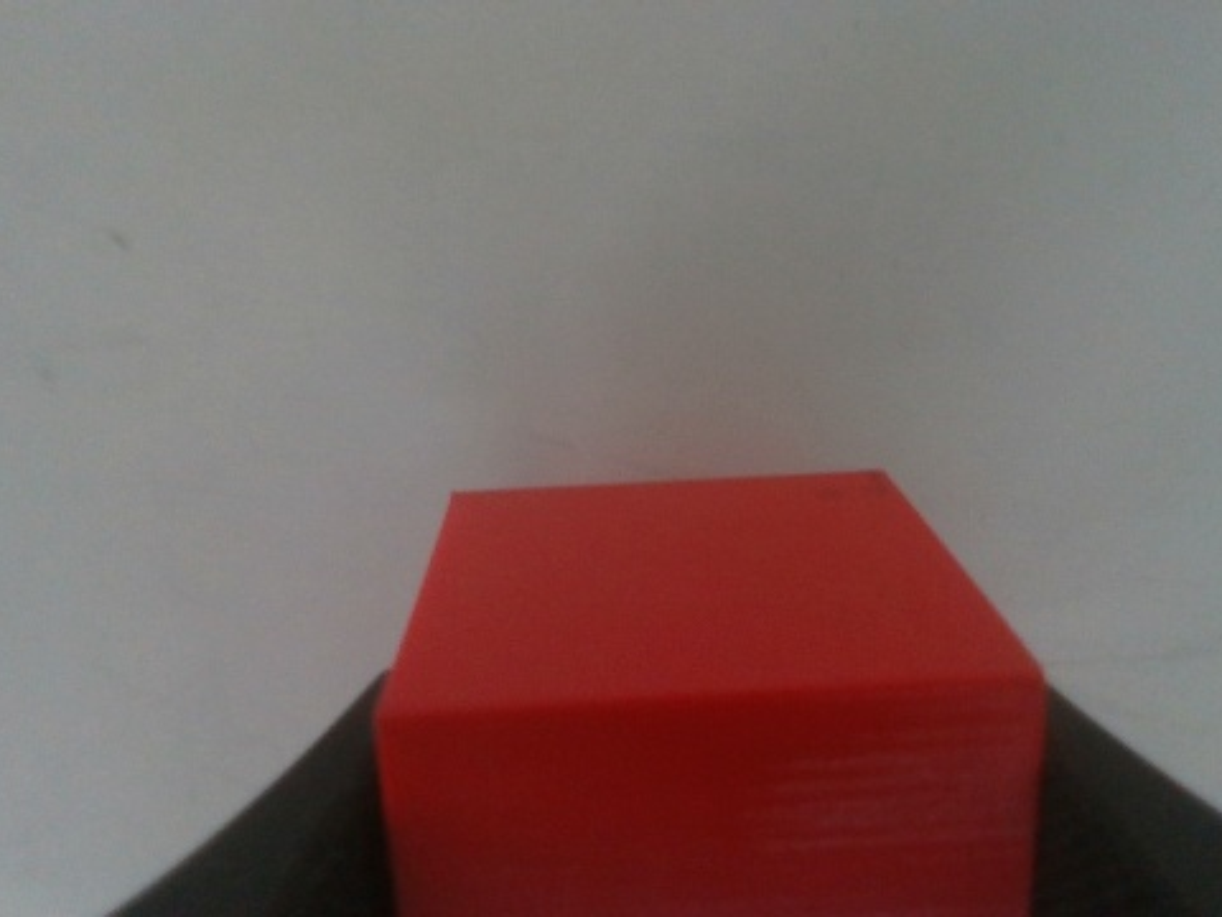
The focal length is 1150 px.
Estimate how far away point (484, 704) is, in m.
0.088
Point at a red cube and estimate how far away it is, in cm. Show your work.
Position in the image: (714, 699)
Edge pixels: (383, 694), (1042, 694)
Apparent span = 1042 − 383 = 659 px
Actual span ≈ 5.4 cm
Distance from the camera = focal length × actual span / apparent span = 1150 × 5.4 / 659 = 9.4 cm
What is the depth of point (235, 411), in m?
0.145
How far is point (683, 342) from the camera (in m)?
0.149
